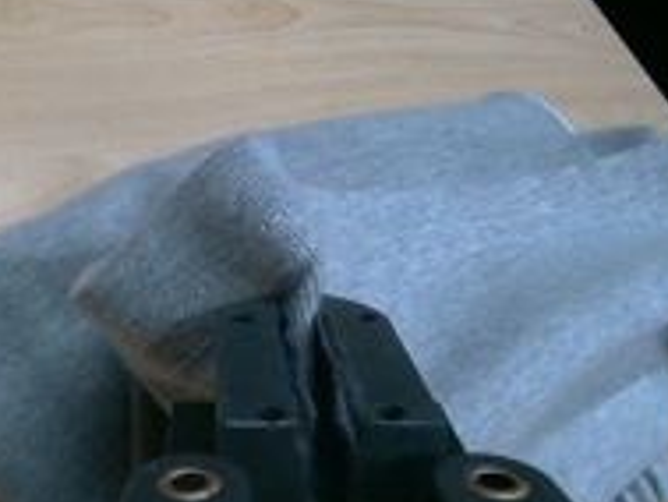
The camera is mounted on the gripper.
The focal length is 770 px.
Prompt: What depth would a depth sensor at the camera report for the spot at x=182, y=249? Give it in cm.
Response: 12.4

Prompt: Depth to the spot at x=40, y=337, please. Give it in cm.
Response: 16.5

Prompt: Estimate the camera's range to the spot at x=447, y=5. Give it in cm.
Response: 41.1

